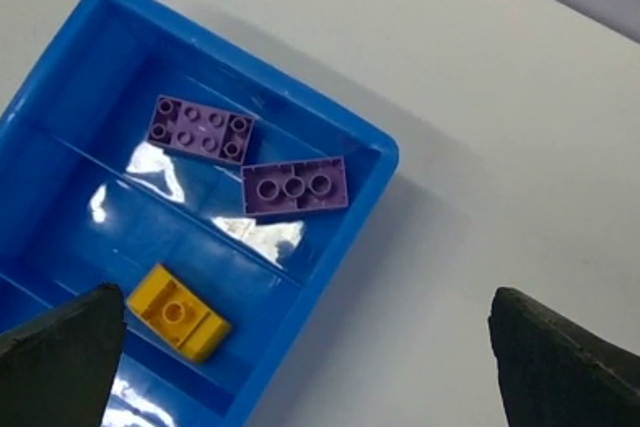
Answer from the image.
Operator: With a dark bar growing down from the image's top, would the yellow lego near <192, 330> stay uncovered longer than the purple lego near <189, 127>?
Robot: yes
Operator: If the screen darkens row by row starting at the top, which of the purple lego near <189, 127> or the yellow lego near <192, 330> goes dark first?
Robot: the purple lego
Operator: Sweeping left in the camera image, does the gripper travel away from or toward the purple lego near <189, 127>?
Robot: toward
Operator: Counting pixel columns from the left edge, does the yellow lego near <192, 330> come before the middle column?
Robot: yes
